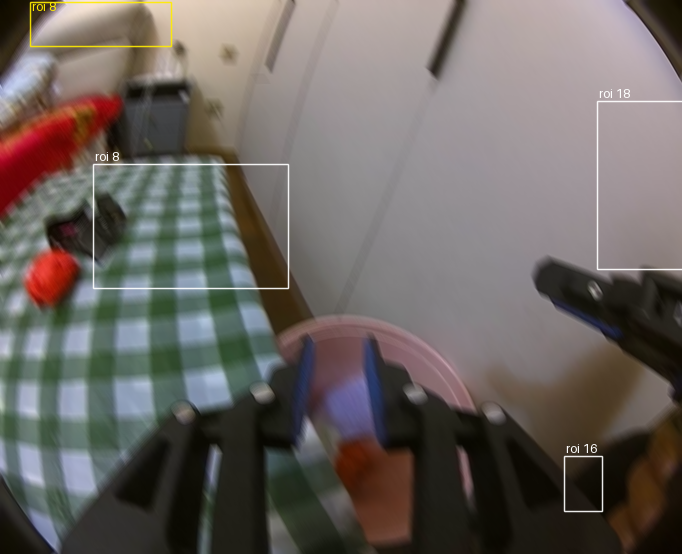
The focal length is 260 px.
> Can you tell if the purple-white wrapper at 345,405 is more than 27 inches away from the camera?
No
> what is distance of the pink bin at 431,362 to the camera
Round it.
12 inches
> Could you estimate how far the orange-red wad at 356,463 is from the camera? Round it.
14 inches
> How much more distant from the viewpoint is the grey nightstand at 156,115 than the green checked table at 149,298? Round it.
22 inches
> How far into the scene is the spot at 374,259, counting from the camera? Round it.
16 inches
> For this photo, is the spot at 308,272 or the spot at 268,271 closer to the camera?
The spot at 308,272
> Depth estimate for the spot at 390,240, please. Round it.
15 inches
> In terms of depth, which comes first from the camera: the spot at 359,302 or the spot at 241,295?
The spot at 241,295
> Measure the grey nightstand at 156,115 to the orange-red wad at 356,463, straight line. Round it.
54 inches
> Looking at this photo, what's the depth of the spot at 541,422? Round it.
7 inches
